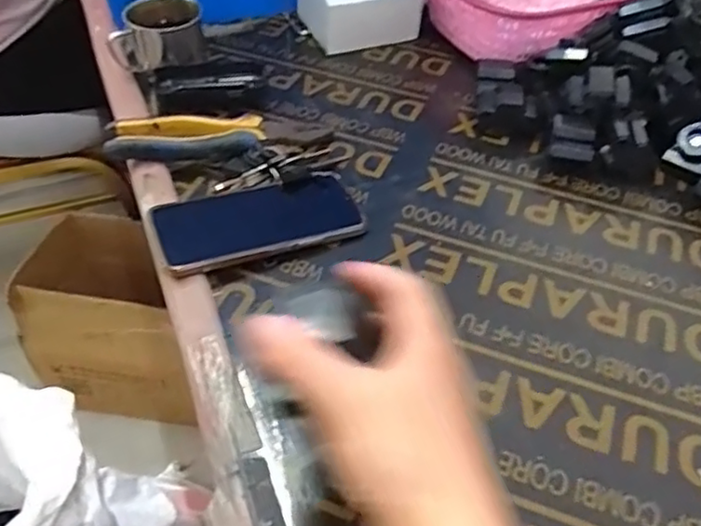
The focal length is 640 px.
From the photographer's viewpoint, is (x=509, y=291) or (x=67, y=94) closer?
(x=509, y=291)

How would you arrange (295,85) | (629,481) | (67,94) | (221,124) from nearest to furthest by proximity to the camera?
(629,481) < (221,124) < (295,85) < (67,94)

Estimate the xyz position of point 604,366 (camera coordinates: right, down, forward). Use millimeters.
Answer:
(179, 73, 445)

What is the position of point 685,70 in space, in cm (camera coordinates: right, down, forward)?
(32.2, -18.5, 60.2)

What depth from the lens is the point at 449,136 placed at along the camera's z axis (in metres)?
0.628

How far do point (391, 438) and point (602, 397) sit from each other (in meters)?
0.238

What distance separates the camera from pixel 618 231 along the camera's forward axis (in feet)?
1.779

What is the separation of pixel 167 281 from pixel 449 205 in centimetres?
24.4

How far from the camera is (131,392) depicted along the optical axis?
113.8cm

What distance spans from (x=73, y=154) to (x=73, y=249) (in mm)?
193

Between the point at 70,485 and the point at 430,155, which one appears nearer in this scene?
the point at 70,485

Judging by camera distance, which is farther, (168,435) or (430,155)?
(168,435)

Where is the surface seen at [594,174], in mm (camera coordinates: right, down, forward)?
(226, -82, 585)

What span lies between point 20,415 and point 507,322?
14.92 inches

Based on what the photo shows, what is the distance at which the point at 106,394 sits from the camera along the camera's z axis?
1153 millimetres

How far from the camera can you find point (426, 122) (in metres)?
0.646

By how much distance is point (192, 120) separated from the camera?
1.941 feet

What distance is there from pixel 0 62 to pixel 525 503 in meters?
0.971

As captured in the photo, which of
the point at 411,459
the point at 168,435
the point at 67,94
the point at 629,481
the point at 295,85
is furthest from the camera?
the point at 168,435

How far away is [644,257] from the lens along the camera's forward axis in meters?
0.521

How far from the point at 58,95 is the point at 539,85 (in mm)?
759

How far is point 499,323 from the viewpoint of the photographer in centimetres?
47.1

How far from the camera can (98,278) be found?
4.025 feet
